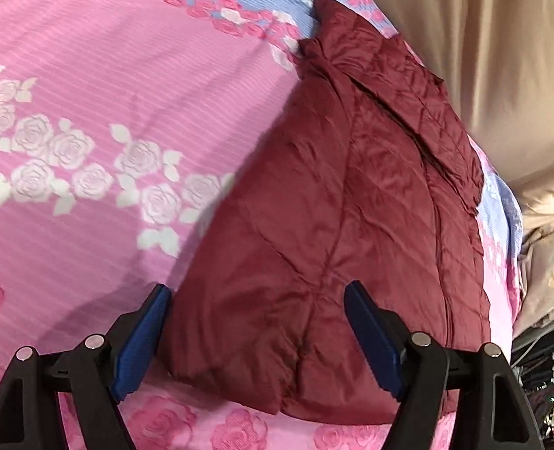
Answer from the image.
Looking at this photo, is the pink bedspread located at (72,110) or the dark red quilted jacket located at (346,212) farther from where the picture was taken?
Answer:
Looks like the dark red quilted jacket.
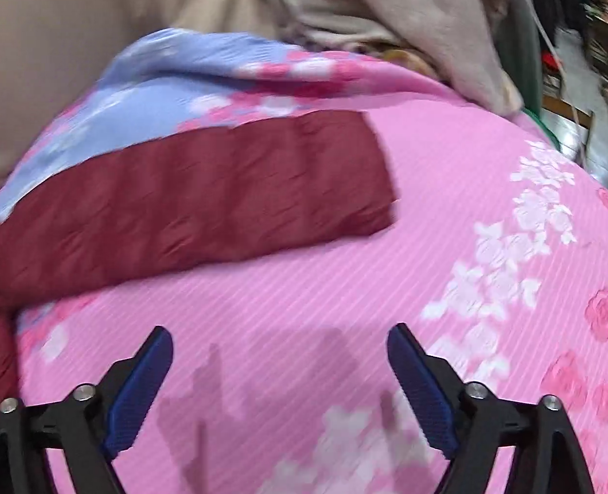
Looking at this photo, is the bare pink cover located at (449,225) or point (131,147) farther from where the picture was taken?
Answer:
Looks like point (131,147).
